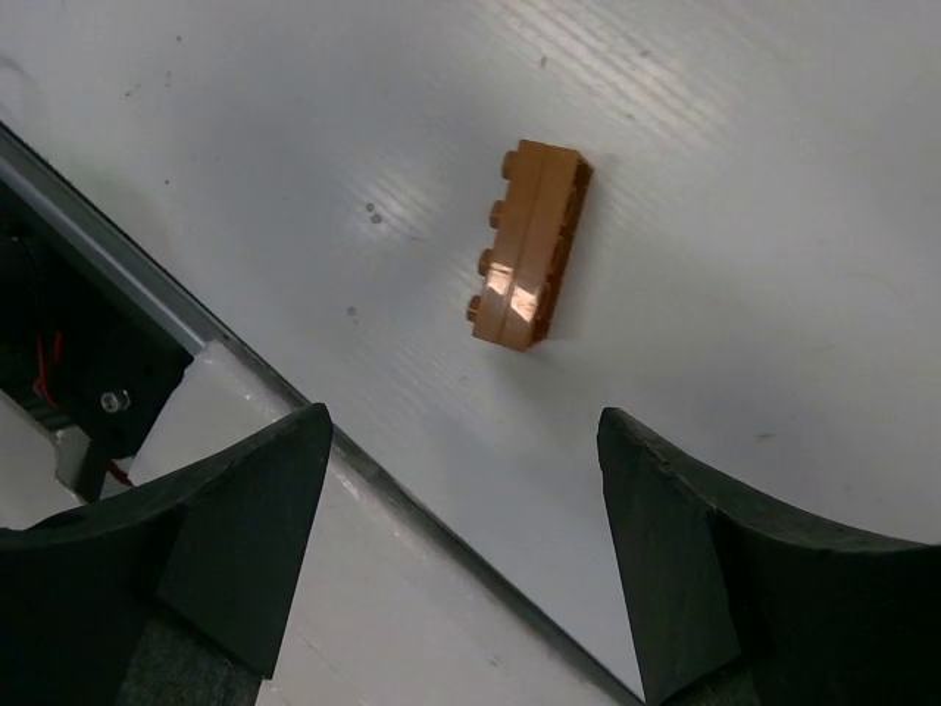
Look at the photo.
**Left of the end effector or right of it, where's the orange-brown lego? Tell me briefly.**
Right, I think.

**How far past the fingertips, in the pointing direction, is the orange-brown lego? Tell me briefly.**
Around 2.5 inches to go.

